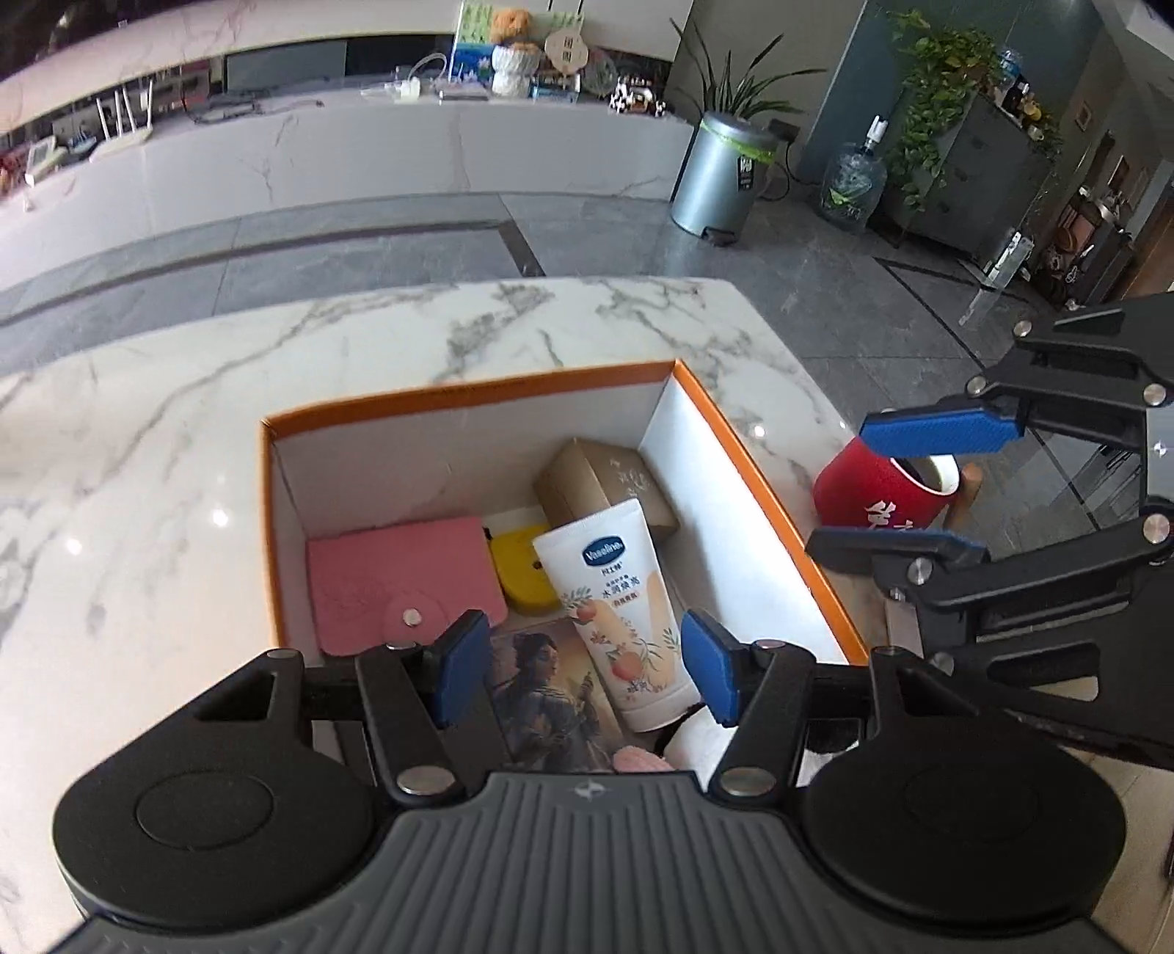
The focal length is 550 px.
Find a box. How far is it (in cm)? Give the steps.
Position in the image: (588, 478)
Edge pixels: (538, 478), (664, 497)
Size in the image = √((664 − 538)² + (497 − 478)²) = 127 px
Real size ≈ 7.4 cm
Depth = focal length × real size ÷ size in the image = 550 × 7.4 ÷ 127 = 32.0 cm
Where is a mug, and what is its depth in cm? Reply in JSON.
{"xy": [866, 488], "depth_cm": 34.4}
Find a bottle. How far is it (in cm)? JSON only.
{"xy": [853, 180], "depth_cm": 189.7}
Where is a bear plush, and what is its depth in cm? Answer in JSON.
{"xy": [507, 28], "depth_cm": 117.0}
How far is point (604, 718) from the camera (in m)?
0.255
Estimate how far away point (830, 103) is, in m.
1.736
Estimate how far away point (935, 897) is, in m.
0.034
